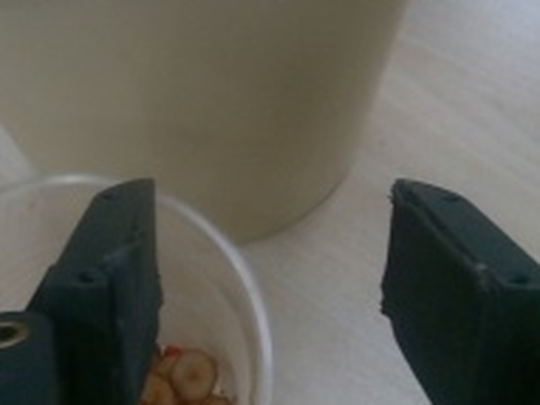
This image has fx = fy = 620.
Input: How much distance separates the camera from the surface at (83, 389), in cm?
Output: 7.2 centimeters
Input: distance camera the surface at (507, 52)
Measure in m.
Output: 0.258 meters
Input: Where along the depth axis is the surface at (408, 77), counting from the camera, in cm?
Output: 25.0 centimeters
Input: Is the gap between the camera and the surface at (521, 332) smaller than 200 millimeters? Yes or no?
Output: yes
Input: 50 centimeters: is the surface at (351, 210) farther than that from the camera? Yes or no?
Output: no
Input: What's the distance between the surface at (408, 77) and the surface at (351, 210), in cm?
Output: 6.6 centimeters
